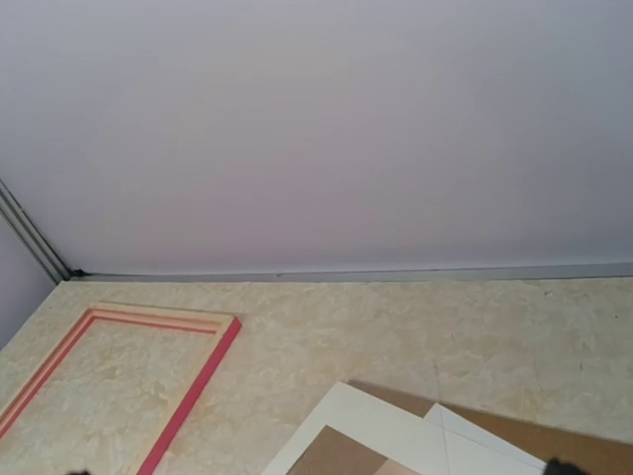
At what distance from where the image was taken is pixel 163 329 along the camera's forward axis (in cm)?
73.0

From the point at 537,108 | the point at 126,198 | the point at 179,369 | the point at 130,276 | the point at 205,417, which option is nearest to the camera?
the point at 537,108

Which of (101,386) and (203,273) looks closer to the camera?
(101,386)

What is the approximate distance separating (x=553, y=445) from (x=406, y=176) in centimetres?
32.1

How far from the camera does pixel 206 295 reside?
2.494 feet

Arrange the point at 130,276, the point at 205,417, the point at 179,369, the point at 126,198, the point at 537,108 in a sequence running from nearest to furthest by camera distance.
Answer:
the point at 537,108
the point at 205,417
the point at 179,369
the point at 126,198
the point at 130,276

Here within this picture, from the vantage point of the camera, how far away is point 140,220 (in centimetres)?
78.9

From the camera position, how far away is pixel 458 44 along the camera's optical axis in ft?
1.473

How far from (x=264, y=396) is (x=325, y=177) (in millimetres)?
268

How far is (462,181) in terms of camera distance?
546 millimetres

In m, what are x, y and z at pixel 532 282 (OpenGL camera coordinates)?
(0.255, -0.052, -0.554)

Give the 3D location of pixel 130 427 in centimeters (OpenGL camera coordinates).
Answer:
(-22.8, -23.7, -59.1)

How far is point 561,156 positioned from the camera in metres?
0.485

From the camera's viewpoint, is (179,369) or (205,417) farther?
(179,369)

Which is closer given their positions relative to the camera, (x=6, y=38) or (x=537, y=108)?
(x=537, y=108)

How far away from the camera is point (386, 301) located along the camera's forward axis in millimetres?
615

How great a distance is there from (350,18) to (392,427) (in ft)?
1.313

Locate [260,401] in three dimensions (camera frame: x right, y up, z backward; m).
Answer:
(-0.058, -0.186, -0.559)

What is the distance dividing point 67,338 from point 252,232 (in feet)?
1.232

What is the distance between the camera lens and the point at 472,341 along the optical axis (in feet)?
1.707

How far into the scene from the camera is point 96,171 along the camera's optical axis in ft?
2.459

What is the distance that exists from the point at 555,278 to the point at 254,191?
1.278 feet

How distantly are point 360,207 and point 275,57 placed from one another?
0.208 meters
